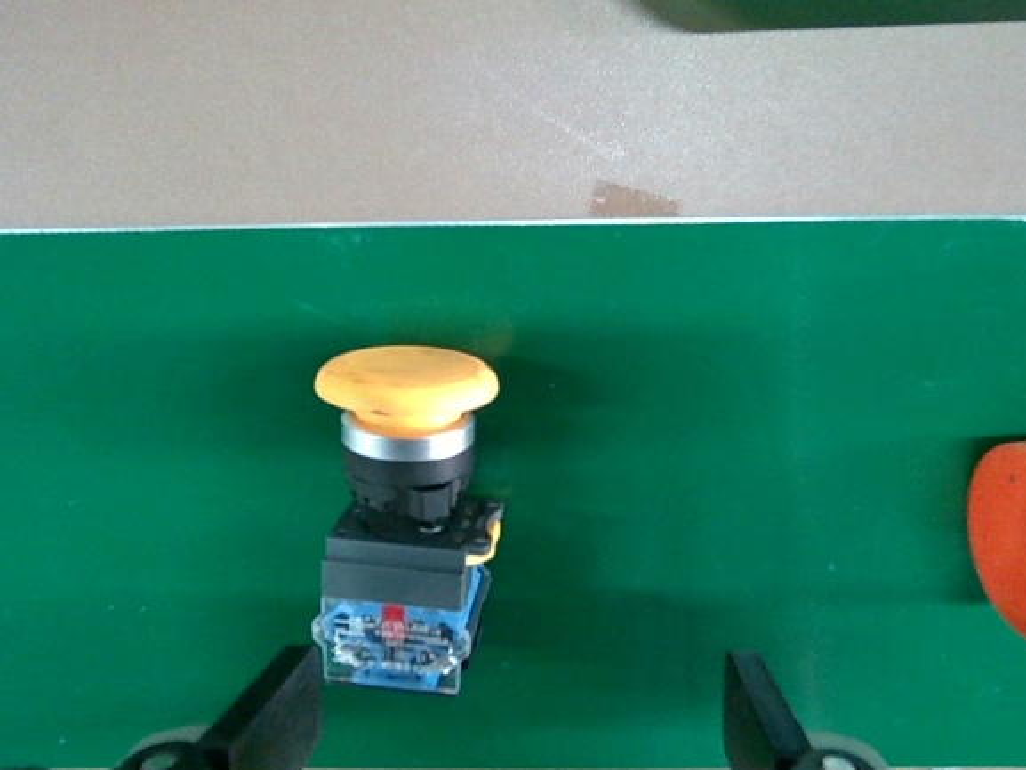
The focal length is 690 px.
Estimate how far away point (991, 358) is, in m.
0.166
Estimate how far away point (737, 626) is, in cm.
18.4
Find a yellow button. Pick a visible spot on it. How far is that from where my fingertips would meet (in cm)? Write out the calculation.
Where the fingertips would meet: at (528, 666), depth: about 16.4 cm
Yellow button: at (404, 390), depth: about 14.6 cm
Forward = object depth - fingertip depth = 14.6 - 16.4 = -1.8 cm
Right of the fingertips: about -2.5 cm
Down from the fingertips: about -6.5 cm
Total distance = sqrt(forward^2 + right^2 + down^2) = sqrt((-1.8)^2 + (-2.5)^2 + (-6.5)^2) = 7.2 cm
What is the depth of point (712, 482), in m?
0.175
